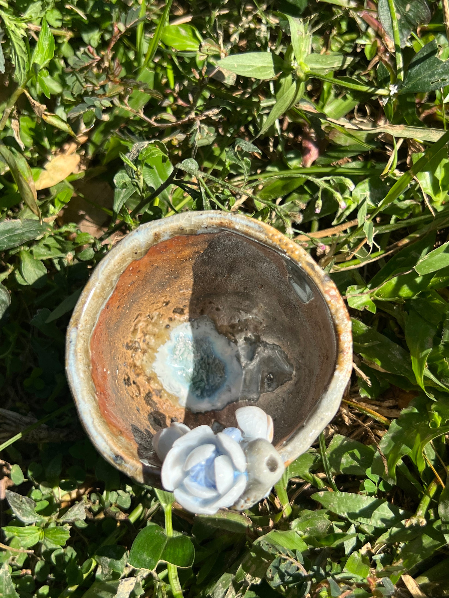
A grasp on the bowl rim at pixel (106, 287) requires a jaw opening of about 3.0 inches.
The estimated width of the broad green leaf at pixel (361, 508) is 0.3 inches.
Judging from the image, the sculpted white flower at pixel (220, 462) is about 1.2 inches long.
